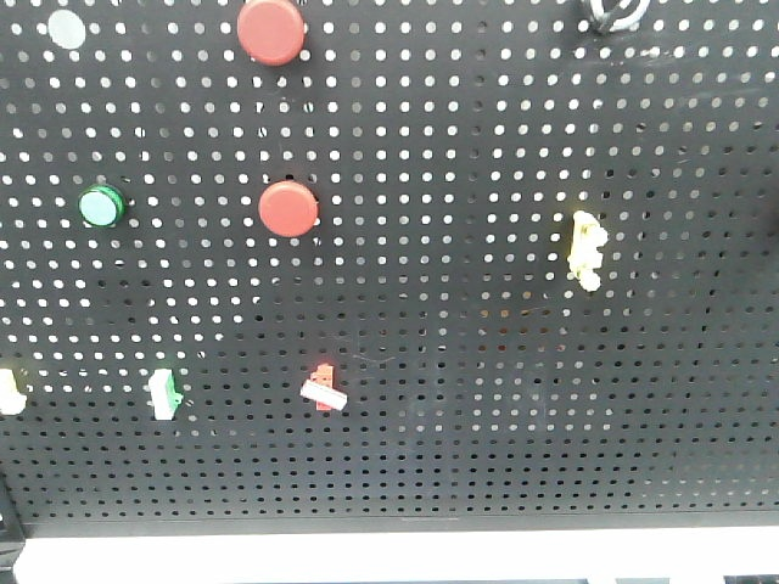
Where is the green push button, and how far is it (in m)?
(100, 206), 0.406 m
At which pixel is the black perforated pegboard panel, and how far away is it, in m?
(285, 265), 0.440 m
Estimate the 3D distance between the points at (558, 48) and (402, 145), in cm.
11.6
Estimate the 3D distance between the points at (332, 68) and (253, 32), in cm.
5.4
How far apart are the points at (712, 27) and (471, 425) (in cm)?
33.7
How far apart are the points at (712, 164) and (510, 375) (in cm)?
21.3
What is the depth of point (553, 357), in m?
0.480
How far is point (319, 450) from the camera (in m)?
0.518
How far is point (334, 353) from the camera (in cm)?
47.7
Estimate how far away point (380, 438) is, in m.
0.516
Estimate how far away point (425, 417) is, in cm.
50.6
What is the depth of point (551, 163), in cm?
41.2
